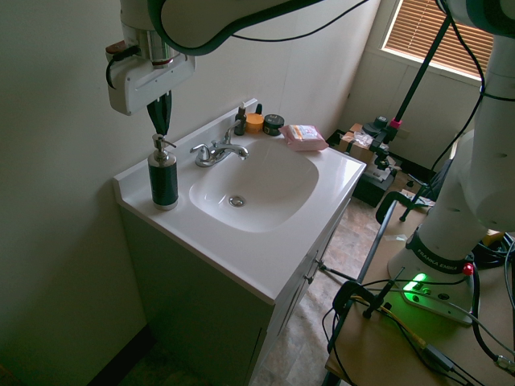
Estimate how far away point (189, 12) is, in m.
0.38
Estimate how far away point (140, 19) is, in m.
0.47
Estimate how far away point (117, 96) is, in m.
0.51
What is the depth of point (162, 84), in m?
0.58
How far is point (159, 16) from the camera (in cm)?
38.8
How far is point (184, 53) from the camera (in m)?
0.43
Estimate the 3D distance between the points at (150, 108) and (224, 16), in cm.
28.4
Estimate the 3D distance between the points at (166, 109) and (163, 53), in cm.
13.7
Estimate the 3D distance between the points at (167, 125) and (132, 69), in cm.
17.0
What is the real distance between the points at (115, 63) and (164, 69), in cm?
10.3
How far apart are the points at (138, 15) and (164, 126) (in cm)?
22.2
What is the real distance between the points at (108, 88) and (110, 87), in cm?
0.7
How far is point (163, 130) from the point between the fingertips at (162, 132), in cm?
1.8
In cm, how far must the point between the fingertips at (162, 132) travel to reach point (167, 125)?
2.2
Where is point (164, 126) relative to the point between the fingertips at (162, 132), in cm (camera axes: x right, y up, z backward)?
1.1, 0.8, 2.0
